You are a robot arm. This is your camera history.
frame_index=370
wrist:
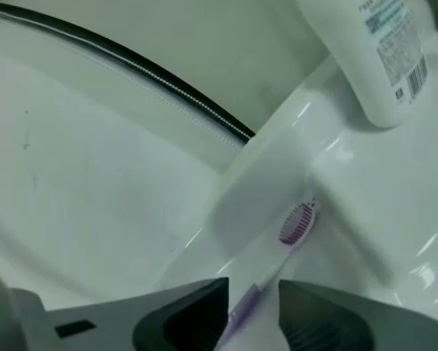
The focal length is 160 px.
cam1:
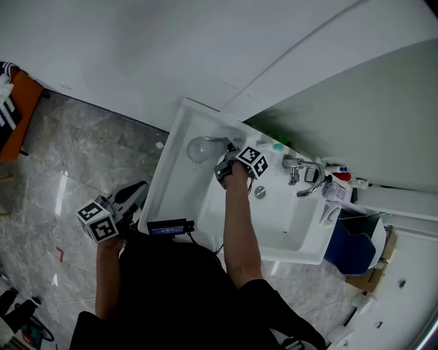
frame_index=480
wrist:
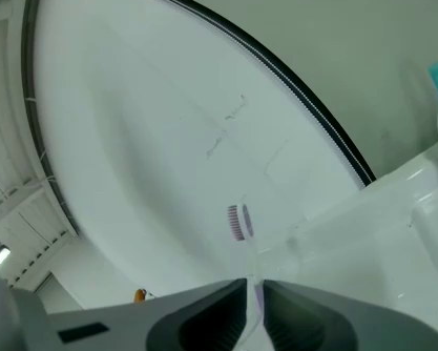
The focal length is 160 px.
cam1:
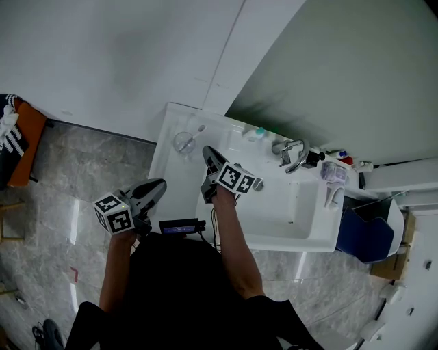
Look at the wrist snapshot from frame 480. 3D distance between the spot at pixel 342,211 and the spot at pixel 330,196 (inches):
1.1
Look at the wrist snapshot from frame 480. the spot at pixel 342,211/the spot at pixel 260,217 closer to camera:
spot at pixel 342,211
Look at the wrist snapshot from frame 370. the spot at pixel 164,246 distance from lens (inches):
7.0
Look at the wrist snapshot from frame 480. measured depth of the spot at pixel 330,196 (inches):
7.0
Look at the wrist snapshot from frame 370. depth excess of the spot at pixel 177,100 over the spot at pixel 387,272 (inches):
9.2
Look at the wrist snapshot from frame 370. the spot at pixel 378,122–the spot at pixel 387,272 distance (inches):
3.1
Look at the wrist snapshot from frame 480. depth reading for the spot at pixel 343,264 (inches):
5.6
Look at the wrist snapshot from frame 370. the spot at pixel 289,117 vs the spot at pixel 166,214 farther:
spot at pixel 166,214
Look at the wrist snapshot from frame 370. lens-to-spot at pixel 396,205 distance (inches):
1.7
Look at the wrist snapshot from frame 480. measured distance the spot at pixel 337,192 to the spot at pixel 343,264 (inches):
3.9
